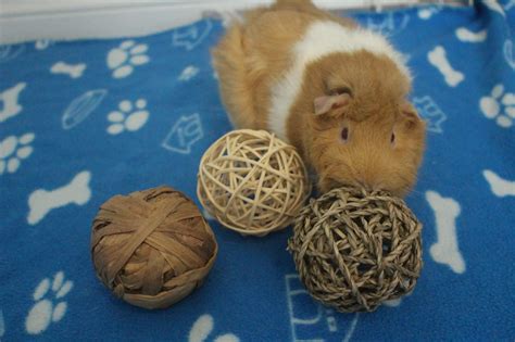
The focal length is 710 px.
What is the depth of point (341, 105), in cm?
54.9
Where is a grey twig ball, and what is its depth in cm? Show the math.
Position in the image: (356, 249)
Edges: (288, 241), (421, 256)
Size in pixels = sqrt((421 - 288)^2 + (256 - 241)^2) = 134 px
Actual size ≈ 9.8 cm
Distance = focal length * actual size / size in pixels = 710 * 9.8 / 134 = 51.9 cm
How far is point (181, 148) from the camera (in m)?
0.714
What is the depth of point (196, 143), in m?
0.718
